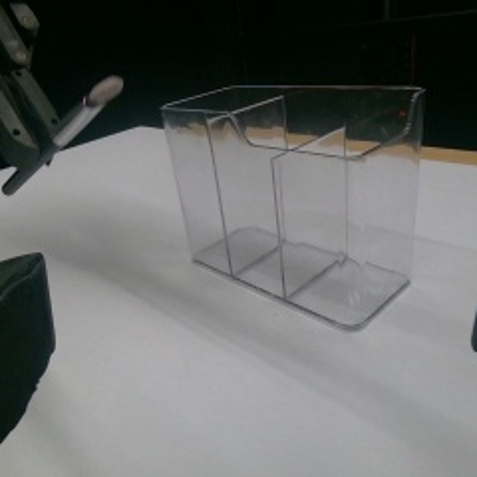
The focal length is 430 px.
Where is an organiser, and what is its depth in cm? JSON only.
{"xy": [299, 187], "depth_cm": 18.9}
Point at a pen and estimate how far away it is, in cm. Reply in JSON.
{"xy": [62, 136], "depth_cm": 18.4}
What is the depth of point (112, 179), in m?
0.473
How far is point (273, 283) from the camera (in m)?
0.233
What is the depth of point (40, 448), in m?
0.170
